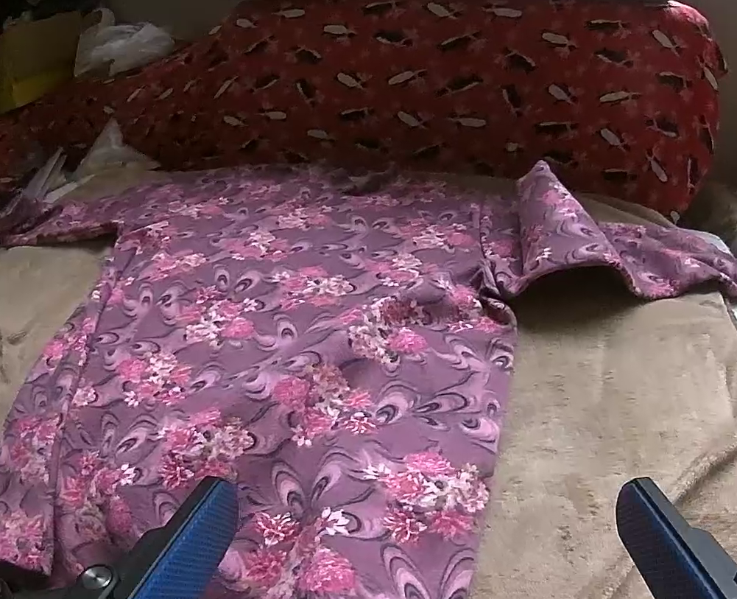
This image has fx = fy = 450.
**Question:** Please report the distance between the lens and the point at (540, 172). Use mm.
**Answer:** 423 millimeters.

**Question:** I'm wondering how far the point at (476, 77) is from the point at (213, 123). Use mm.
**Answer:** 443 millimeters.

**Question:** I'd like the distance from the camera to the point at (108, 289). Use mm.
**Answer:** 367 millimeters.

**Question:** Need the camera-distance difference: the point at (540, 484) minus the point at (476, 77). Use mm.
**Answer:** -332 millimeters.

